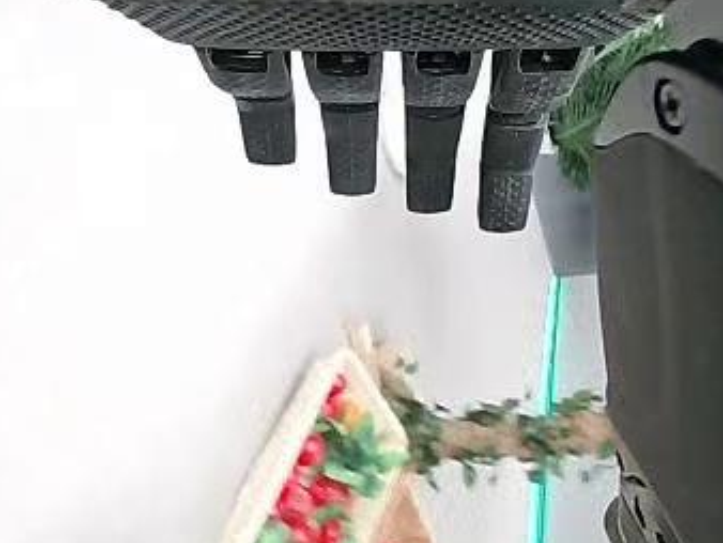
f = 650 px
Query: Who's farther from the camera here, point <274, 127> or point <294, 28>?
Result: Point <274, 127>
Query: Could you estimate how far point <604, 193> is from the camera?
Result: 9.3 cm
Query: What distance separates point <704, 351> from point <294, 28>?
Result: 6.6 cm
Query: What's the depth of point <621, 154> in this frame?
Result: 8.4 cm
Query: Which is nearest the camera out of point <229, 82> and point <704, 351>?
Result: Point <704, 351>
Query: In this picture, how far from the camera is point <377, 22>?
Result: 8.5 cm
